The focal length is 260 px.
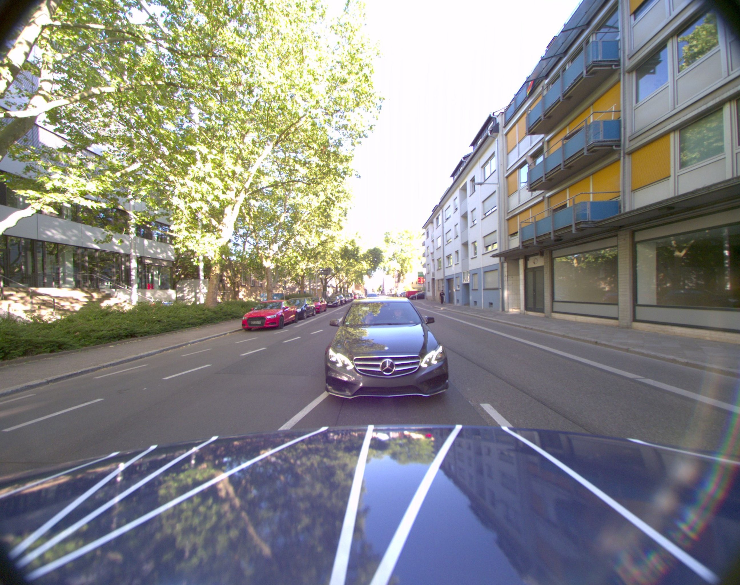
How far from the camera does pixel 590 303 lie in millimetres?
12745

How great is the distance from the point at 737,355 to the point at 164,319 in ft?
59.2

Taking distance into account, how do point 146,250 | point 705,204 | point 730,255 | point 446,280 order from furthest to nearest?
1. point 446,280
2. point 146,250
3. point 730,255
4. point 705,204

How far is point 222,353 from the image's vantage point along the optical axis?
8075 mm

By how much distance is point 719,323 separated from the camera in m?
6.63

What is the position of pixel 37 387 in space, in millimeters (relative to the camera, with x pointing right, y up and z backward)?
(-6744, -1851, -5243)

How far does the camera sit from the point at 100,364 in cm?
683

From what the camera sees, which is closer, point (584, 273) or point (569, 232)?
point (569, 232)

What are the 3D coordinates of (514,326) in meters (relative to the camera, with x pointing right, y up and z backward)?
(6.57, -1.43, -11.99)

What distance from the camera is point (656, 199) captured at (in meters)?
8.04

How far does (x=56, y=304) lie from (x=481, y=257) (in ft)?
86.1

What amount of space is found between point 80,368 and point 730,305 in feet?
83.9

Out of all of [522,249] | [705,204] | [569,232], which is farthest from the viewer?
[522,249]

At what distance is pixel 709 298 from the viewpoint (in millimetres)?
12712

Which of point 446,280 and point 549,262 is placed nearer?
point 549,262

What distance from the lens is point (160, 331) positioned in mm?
10559

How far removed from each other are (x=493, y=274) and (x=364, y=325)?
646 inches

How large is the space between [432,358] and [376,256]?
44.4 metres

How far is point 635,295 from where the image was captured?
8.73m

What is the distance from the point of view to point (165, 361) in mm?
7394

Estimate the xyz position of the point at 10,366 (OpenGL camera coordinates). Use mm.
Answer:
(-8586, -1691, -6176)

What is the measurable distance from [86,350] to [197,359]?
3727 mm

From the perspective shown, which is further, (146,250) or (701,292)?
(146,250)
